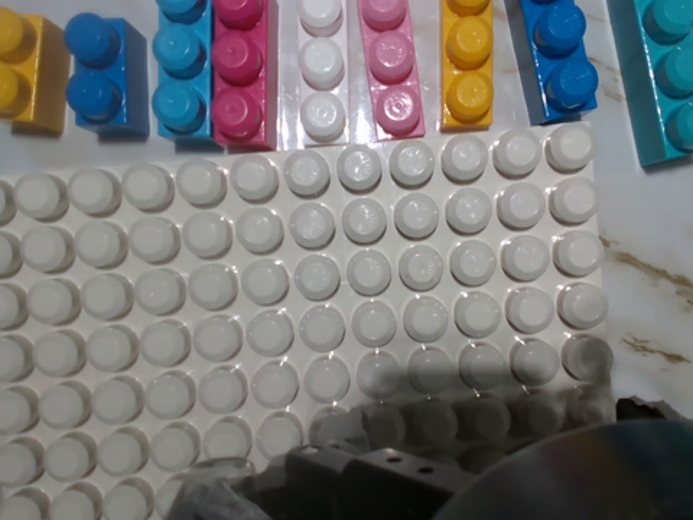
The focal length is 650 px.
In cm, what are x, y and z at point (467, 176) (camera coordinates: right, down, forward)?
(7.2, -4.9, 38.6)

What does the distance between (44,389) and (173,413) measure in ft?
0.266

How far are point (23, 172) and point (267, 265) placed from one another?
174 millimetres

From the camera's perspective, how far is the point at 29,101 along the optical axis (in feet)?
1.307

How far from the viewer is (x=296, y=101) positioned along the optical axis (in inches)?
16.56

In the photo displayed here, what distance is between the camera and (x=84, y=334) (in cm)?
40.6

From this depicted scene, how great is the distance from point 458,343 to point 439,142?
0.404 ft

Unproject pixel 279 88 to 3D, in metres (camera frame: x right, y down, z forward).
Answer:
(-0.043, -0.110, 0.422)

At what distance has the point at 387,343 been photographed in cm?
39.5

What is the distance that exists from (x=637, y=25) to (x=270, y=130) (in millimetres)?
228

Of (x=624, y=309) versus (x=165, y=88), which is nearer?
(x=165, y=88)

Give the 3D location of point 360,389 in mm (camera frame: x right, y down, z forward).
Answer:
(8, 78, 395)

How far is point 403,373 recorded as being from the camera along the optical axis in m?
0.397

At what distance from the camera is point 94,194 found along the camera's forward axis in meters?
0.391

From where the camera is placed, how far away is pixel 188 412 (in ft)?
1.324

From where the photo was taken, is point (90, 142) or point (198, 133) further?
point (90, 142)

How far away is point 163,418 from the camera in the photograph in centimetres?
40.1

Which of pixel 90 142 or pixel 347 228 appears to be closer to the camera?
pixel 347 228

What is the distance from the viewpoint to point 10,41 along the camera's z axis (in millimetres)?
383

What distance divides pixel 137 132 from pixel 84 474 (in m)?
0.211

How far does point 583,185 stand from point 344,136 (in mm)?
148
